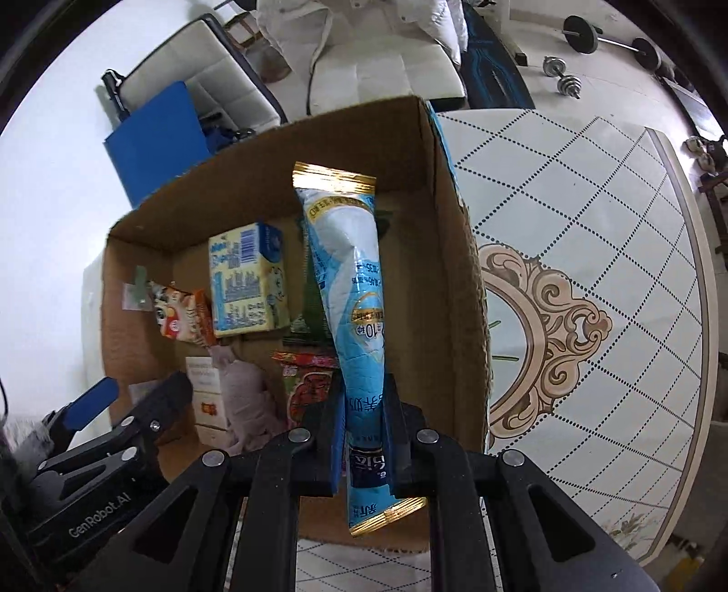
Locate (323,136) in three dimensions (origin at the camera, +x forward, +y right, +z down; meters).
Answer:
(0.152, -0.024, -0.109)

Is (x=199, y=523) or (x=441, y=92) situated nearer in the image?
(x=199, y=523)

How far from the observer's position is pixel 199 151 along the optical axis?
0.54 meters

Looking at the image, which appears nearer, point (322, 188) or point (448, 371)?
point (322, 188)

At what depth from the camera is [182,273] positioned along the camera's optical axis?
290 mm

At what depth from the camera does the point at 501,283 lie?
0.21 m

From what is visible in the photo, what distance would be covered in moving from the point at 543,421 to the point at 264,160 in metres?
0.30

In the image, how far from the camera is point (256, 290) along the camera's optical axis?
21.4cm

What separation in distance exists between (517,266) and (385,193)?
129 mm

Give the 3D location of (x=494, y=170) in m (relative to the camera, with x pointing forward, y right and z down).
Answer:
(0.214, 0.123, -0.126)

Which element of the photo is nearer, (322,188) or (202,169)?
(322,188)

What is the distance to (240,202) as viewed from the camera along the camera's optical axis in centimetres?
21.7

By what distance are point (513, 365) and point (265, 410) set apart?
0.708 ft

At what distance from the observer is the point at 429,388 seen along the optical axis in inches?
8.42

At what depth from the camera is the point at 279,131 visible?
142mm

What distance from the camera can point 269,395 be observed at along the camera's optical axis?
0.24 metres

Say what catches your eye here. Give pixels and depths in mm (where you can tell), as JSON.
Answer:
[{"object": "yellow carton", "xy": [248, 283], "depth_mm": 214}, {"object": "long light-blue pouch", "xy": [351, 283], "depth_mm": 101}, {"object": "open cardboard box", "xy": [451, 255]}]

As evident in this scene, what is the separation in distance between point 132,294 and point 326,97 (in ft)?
2.23
